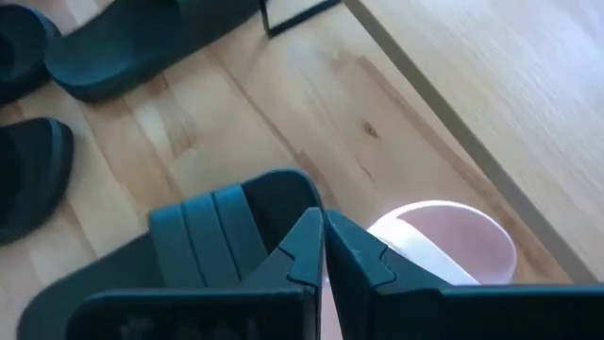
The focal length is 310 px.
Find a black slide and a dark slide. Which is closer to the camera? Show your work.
Black slide: at (36, 140), depth ~ 26.4 cm
Dark slide: at (210, 240), depth ~ 20.6 cm
Comparison: 20.6 < 26.4
Answer: dark slide
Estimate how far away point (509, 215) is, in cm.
26.4
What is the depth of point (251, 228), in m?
0.214
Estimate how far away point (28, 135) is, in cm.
26.6
